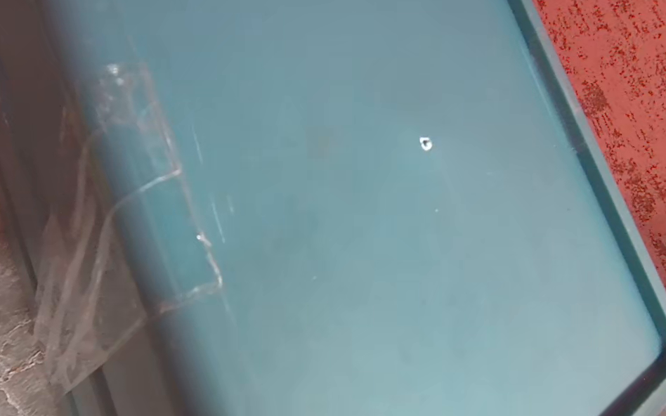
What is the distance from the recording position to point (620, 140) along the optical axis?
670mm

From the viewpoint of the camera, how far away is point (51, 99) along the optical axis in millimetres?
96

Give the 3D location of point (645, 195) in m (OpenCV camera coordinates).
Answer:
(0.397, -0.009, 0.664)

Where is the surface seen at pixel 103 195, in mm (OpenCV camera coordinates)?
(-43, -2, 86)

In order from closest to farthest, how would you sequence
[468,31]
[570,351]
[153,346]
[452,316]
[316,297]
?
[153,346]
[316,297]
[452,316]
[570,351]
[468,31]

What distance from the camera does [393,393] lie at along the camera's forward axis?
11.4cm

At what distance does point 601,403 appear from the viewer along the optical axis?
0.161 meters

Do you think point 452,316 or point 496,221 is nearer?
point 452,316

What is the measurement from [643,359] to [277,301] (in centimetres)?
15.5

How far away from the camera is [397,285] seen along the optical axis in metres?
0.128

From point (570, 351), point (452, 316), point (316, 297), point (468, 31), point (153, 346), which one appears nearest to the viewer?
point (153, 346)

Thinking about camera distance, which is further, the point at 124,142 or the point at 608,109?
the point at 608,109

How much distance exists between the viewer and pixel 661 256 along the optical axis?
0.669 m

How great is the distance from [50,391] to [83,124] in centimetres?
22.8

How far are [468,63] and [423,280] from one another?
88 mm

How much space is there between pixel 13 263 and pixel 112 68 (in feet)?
0.755

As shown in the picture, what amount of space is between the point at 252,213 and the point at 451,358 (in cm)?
6.6

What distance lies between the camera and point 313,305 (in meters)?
0.110

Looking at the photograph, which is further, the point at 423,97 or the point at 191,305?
the point at 423,97

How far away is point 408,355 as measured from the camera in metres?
0.121

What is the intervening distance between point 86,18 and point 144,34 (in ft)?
0.056

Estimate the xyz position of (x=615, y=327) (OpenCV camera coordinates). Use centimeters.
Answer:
(10.2, 4.3, 18.1)

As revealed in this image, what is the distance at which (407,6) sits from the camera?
177 millimetres
